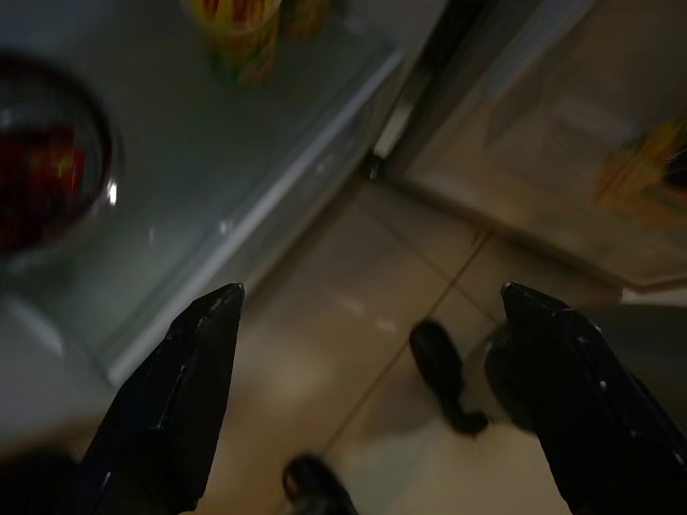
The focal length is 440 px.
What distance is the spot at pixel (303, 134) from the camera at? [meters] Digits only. 0.448
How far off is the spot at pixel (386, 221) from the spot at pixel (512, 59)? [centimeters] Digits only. 39.1
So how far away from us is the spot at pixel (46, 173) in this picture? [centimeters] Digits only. 33.0
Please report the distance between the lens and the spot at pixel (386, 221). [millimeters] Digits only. 791
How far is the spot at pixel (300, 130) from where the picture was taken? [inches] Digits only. 17.7
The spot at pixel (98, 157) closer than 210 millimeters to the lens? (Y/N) N
